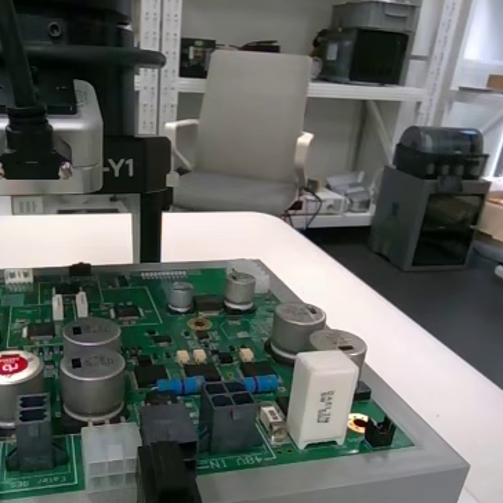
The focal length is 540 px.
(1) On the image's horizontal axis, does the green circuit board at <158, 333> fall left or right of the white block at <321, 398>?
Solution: Left
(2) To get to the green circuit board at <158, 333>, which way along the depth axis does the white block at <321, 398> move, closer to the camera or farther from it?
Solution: Farther
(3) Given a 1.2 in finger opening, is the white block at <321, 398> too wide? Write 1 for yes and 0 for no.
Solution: 0
